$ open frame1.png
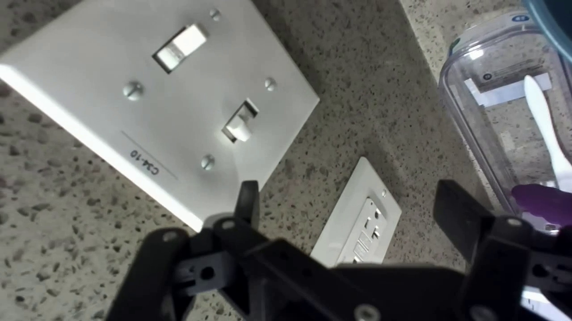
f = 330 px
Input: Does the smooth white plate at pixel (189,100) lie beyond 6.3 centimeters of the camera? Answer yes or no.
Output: Yes.
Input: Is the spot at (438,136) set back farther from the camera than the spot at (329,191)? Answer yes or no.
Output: Yes.
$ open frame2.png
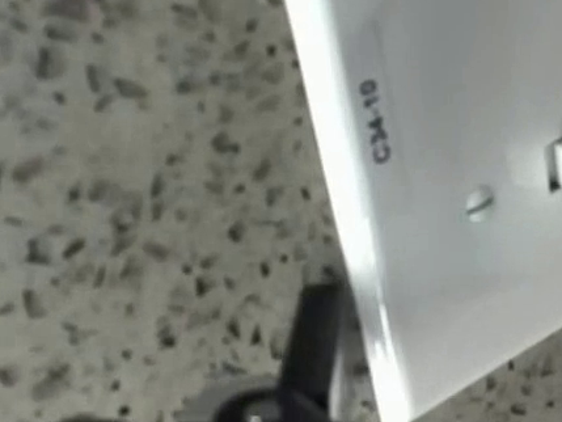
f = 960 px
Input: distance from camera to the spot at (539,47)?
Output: 16.8 centimeters.
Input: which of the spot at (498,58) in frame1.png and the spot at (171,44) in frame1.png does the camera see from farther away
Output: The spot at (498,58) in frame1.png.
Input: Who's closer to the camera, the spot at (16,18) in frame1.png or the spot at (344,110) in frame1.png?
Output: The spot at (16,18) in frame1.png.
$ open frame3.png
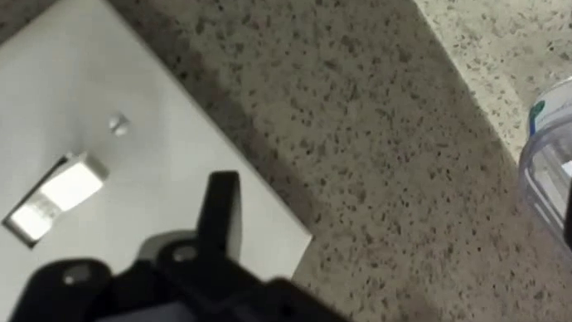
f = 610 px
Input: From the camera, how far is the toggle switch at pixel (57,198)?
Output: 15.5 centimeters.
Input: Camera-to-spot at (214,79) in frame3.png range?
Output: 20.7 centimeters.
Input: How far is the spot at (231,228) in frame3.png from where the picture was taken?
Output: 13.1 centimeters.
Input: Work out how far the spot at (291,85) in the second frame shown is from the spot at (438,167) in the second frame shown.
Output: 3.1 centimeters.
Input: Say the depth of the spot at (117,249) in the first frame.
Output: 13.5 centimeters.
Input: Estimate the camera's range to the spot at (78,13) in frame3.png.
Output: 17.2 centimeters.
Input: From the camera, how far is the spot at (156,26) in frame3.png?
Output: 19.4 centimeters.
